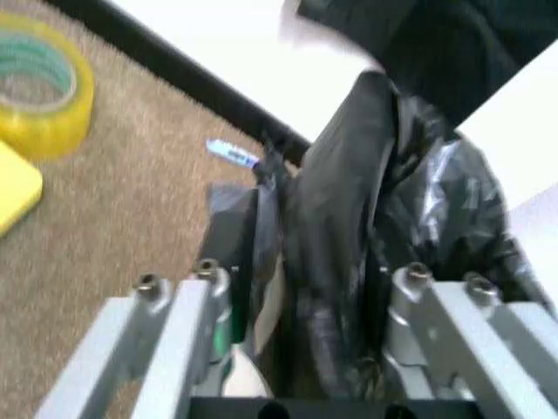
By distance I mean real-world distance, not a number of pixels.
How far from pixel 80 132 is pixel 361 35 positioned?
383 millimetres

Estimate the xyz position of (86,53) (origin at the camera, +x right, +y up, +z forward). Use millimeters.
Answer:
(-273, 169, 404)

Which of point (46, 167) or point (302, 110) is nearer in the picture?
point (46, 167)

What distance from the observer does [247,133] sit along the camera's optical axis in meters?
0.53

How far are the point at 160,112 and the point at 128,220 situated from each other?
6.08 inches

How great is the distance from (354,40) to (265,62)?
136mm

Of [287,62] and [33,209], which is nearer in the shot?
[33,209]

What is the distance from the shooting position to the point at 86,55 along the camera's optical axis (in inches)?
15.85

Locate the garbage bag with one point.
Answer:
[366, 227]

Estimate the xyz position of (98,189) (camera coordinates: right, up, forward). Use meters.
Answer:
(-0.219, 0.020, 0.346)

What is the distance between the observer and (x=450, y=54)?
1.254 feet

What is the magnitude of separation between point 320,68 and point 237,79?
0.443ft

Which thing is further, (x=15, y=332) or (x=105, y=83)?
(x=105, y=83)

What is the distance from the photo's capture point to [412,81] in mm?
416

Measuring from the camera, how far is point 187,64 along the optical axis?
0.45 meters

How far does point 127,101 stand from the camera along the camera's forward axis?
0.42 metres

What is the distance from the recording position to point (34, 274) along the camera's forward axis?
0.28 meters

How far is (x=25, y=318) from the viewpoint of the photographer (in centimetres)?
26.2
